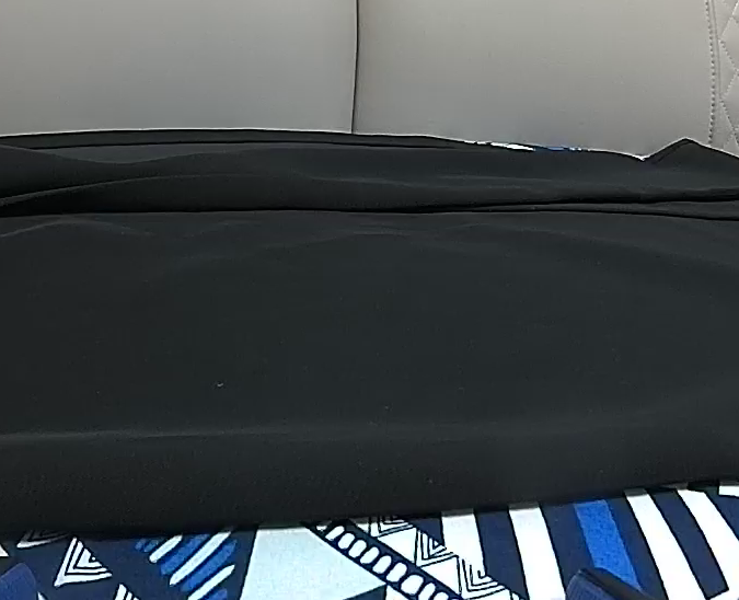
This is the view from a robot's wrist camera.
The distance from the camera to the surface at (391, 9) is 61.0 cm.
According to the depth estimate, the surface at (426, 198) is 29.4 cm from the camera.
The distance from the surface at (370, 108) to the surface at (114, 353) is 46.2 cm.
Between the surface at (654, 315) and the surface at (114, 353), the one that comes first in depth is the surface at (114, 353).
